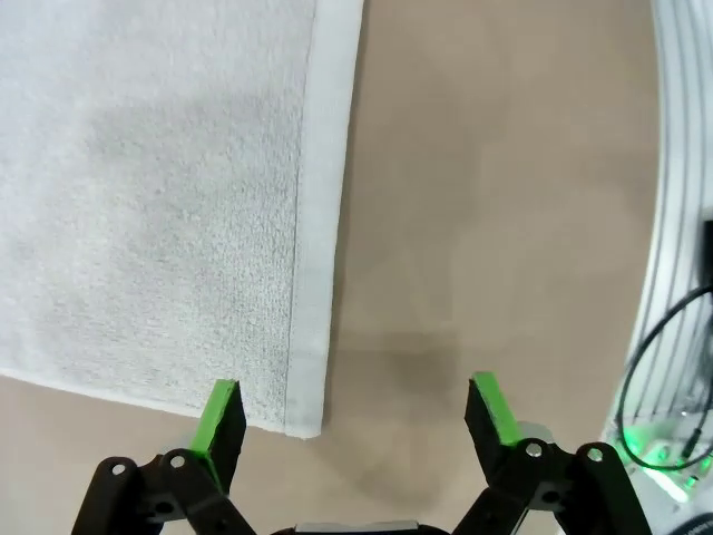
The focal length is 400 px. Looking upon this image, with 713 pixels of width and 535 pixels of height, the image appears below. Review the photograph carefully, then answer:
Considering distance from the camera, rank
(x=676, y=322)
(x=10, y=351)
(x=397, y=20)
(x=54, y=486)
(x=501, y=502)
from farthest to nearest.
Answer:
(x=676, y=322), (x=54, y=486), (x=10, y=351), (x=397, y=20), (x=501, y=502)

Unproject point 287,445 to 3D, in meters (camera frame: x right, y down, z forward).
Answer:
(-0.032, 0.081, 0.180)

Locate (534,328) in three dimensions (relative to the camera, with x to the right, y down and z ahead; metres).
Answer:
(0.081, 0.024, 0.169)

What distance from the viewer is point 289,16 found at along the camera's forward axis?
0.140 meters

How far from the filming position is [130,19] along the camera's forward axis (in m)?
0.136

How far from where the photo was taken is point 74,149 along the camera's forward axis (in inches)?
5.83

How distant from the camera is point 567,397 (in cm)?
17.8

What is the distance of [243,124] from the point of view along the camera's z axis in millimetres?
149

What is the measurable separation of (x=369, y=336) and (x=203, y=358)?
7.5cm

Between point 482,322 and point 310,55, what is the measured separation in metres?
0.132

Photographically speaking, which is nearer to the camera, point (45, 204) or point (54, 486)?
point (45, 204)

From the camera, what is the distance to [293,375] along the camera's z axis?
172mm

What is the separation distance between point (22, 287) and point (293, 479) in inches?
6.89

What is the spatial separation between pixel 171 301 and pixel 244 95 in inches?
3.64

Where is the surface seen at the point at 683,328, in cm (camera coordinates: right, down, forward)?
(34.3, 5.5, 32.0)

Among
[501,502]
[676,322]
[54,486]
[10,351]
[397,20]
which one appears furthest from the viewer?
[676,322]

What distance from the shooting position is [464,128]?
5.94 inches

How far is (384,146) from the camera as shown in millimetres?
152

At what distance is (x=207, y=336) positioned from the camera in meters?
0.168

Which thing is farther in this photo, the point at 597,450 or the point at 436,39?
the point at 436,39

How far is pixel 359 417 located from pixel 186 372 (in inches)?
3.23

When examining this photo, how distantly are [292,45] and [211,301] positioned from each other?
11.1 centimetres
